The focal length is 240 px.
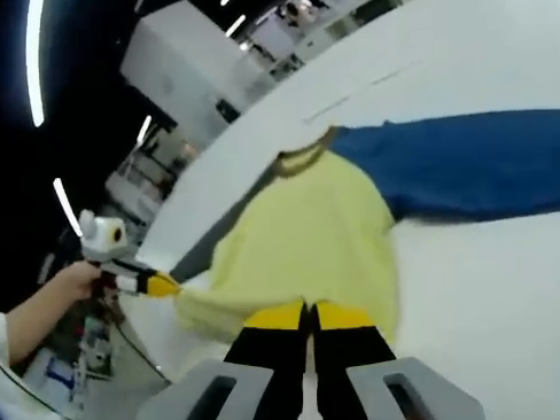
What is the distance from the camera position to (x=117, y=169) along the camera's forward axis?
16.341 ft

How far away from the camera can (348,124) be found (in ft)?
1.19

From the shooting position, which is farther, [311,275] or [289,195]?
[289,195]

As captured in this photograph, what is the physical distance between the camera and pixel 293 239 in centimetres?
29.4

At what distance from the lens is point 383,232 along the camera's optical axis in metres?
0.20

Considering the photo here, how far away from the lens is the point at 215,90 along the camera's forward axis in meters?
2.59

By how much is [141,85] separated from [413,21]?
3.64 m

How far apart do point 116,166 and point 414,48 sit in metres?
6.17

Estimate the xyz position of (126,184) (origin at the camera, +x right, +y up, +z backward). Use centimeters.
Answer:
(-381.3, 56.8, -515.0)

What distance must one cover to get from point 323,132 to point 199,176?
91.5 cm

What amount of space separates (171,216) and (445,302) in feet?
4.06

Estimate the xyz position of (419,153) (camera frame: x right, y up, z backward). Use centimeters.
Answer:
(13.9, 5.6, -21.1)

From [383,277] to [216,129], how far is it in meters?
3.26

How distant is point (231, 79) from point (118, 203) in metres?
4.31

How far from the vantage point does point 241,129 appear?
3.447ft

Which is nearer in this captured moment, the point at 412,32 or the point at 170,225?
the point at 412,32

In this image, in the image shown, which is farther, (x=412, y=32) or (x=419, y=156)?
(x=412, y=32)

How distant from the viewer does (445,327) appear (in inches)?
4.64

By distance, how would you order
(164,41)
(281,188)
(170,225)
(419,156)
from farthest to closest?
(164,41) → (170,225) → (281,188) → (419,156)

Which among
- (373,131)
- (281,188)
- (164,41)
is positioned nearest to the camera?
(373,131)

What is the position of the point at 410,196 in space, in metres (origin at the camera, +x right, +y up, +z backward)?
(0.110, 0.010, -0.185)

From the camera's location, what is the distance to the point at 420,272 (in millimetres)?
155

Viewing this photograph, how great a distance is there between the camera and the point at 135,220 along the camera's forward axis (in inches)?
203.57
